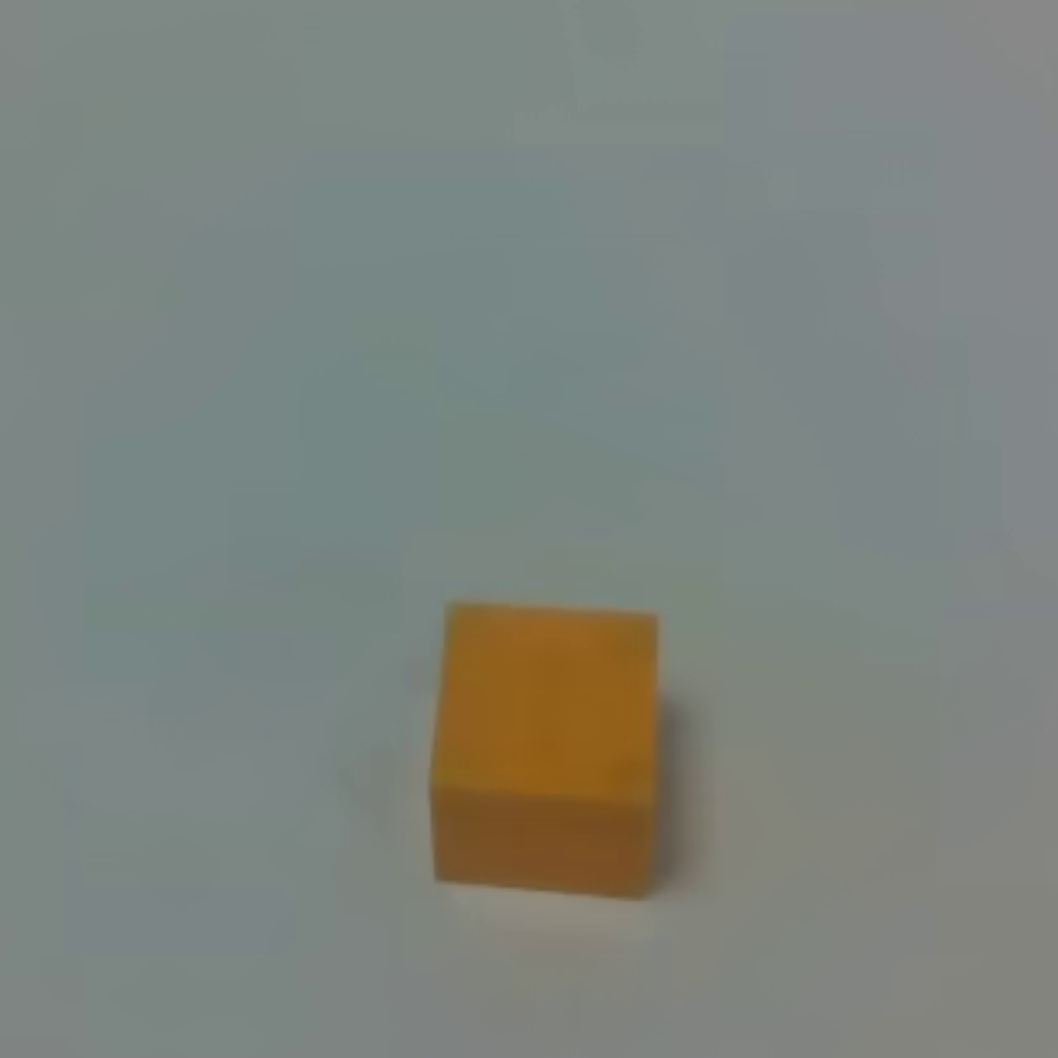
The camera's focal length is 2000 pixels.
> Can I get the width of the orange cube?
0.04 m.
